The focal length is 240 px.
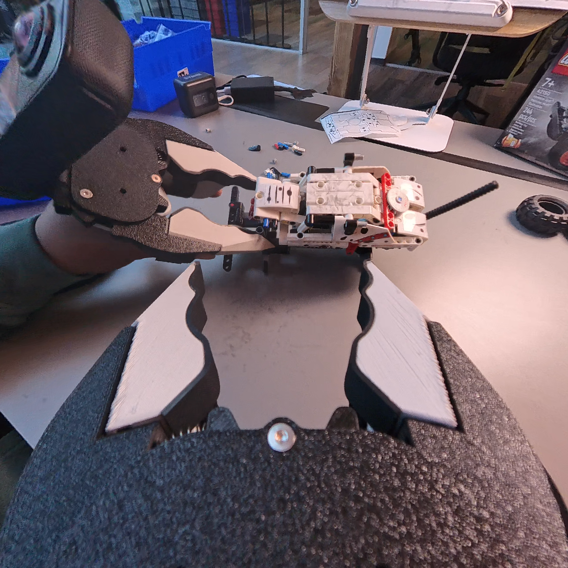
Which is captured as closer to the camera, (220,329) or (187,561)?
(187,561)

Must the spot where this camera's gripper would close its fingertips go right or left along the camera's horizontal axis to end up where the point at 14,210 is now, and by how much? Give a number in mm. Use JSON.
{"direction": "left", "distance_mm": 380}

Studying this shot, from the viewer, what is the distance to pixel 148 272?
271 mm

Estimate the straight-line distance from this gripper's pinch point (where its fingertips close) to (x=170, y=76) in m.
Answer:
0.65

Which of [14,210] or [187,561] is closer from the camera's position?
[187,561]

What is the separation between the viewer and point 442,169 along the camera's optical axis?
388 millimetres

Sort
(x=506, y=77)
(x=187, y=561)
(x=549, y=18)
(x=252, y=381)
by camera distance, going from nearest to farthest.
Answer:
(x=187, y=561) < (x=252, y=381) < (x=549, y=18) < (x=506, y=77)

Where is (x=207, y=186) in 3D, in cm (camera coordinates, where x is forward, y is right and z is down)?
(23.1, -7.4, -9.4)

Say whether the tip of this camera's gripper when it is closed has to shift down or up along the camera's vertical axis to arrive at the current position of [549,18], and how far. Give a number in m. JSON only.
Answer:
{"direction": "up", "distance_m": 0.310}

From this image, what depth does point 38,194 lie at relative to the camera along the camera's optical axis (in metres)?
0.14

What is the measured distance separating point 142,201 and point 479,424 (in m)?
0.20

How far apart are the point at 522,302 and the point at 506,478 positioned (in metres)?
0.28

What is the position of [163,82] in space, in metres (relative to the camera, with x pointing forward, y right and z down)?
(0.524, -0.265, -0.442)

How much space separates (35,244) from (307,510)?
0.25 metres

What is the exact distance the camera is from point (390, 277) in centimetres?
26.4

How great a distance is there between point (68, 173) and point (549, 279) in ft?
1.44

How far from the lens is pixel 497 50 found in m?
1.53

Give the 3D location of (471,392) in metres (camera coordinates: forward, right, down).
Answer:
(0.065, 0.051, 0.030)

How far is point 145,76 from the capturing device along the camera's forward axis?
1.575 feet

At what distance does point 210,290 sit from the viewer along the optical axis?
0.26m

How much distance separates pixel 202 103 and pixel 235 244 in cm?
47.4

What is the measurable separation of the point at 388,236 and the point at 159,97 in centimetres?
61.5

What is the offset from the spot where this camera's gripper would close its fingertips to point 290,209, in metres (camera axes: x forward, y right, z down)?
(0.056, 0.006, -0.051)

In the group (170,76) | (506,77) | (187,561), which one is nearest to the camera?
(187,561)

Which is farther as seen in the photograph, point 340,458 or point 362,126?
point 362,126

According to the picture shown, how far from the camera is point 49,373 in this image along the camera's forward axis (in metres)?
0.21

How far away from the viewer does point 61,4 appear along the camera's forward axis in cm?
7.8
